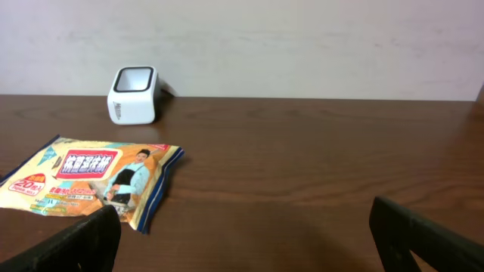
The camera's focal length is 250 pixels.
Assuming they are the same real size, which would fill more of this camera's frame, the printed snack pouch or the white scanner?
a) the white scanner b) the printed snack pouch
=> b
If the camera image were accidentally flipped horizontally twice, which side of the gripper would the white scanner be on, left or right?
a) left b) right
=> a
If you read the image row by row starting at the top edge, which of the printed snack pouch or the white scanner comes up first?
a) the white scanner b) the printed snack pouch
=> a
Stretching a string straight from the camera to each, which of the white scanner or the printed snack pouch needs more string?
a) the white scanner b) the printed snack pouch
=> a
One statement says the printed snack pouch is right of the image centre; another says it is left. Which should be rejected, the second or the first?
a) the second b) the first
=> b
